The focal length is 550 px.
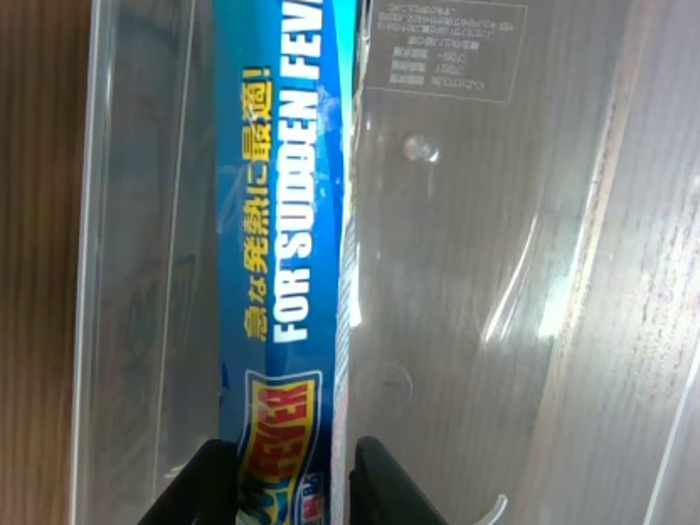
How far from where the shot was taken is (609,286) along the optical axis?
19.3 centimetres

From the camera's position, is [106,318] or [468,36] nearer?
[468,36]

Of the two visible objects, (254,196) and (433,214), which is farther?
(433,214)

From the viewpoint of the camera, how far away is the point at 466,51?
183mm

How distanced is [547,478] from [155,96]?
0.20m

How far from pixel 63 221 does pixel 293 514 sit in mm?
164

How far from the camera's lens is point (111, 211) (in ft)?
0.65

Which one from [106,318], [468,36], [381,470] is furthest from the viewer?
[106,318]

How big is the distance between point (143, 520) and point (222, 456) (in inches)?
0.80

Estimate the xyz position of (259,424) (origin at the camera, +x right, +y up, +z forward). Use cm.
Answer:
(-1.4, -2.5, 8.2)

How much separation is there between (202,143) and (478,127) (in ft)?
0.31

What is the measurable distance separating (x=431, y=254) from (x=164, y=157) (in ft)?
0.34

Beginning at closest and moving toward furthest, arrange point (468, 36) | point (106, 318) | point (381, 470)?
point (381, 470) → point (468, 36) → point (106, 318)

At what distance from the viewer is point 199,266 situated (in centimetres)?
19.9

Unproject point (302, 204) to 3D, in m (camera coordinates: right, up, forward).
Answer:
(-0.007, 0.009, 0.080)

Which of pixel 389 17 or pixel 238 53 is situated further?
pixel 389 17

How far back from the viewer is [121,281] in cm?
20.2

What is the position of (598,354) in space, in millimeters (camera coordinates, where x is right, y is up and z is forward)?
(84, -31, 197)

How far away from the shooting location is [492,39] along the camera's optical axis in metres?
0.18

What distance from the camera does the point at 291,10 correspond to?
0.08 metres

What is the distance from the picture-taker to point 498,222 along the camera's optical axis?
19.2cm

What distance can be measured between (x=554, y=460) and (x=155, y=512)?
0.17m

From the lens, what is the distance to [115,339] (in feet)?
0.67
